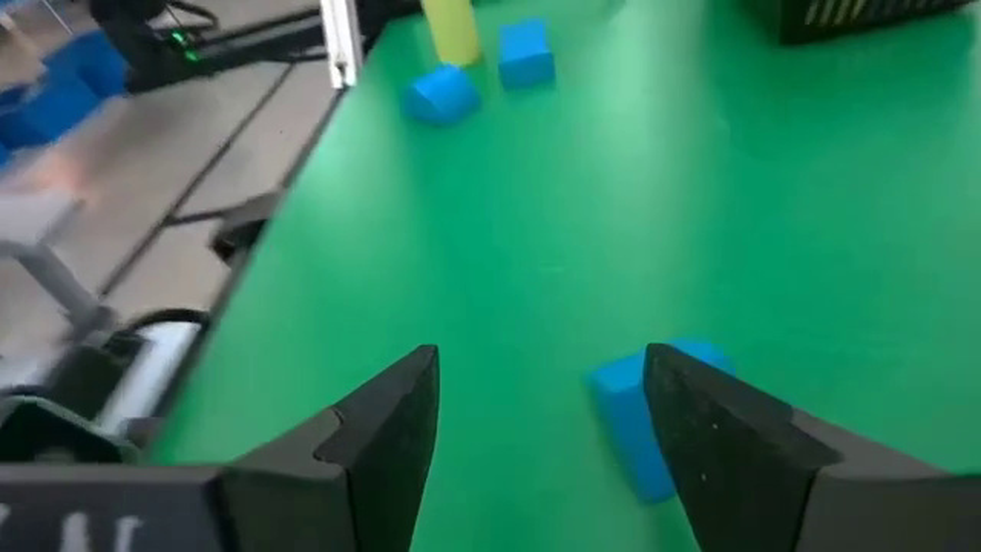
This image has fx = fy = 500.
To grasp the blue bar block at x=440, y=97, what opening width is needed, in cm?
3.8 cm.
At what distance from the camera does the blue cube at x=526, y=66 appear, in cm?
28.1 cm.
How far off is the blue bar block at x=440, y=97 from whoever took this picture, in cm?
26.7 cm.
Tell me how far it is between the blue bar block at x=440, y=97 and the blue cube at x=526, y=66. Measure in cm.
5.4 cm.
